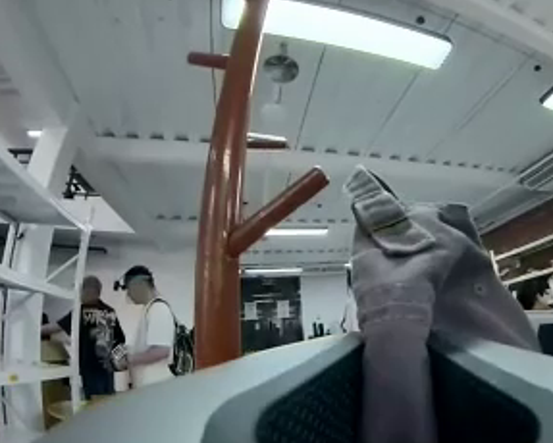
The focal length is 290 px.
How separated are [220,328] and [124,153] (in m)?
3.093

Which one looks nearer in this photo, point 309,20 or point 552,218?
point 309,20

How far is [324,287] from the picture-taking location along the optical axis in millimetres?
5364

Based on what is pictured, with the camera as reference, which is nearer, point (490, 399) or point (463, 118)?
point (490, 399)

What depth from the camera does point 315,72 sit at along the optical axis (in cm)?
199.2

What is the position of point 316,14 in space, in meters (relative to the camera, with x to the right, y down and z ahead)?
(0.127, -0.972, 1.187)

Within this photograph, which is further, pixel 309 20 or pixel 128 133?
pixel 128 133

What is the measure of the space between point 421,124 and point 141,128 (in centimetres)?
264.9

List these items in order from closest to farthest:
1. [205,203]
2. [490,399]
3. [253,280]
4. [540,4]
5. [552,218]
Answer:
[490,399], [205,203], [540,4], [552,218], [253,280]

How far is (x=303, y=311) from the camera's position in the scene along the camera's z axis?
5216 millimetres

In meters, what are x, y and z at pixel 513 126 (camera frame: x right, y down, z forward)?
(2.421, -1.003, 2.242)

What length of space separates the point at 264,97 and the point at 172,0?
978mm

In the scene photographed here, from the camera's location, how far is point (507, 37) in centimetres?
135.5

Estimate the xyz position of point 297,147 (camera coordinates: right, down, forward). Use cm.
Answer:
(19.3, -75.2, 294.7)

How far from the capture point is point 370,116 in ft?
7.896

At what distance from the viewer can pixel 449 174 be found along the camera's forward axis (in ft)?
10.198

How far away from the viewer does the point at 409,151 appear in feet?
9.457

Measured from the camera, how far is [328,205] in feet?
13.634

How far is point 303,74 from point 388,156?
151.0 cm

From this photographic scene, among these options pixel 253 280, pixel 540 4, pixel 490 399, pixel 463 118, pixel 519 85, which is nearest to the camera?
pixel 490 399

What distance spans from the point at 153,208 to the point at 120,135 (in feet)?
5.869

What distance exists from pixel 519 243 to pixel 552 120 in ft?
8.615

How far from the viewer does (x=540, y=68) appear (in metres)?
1.493
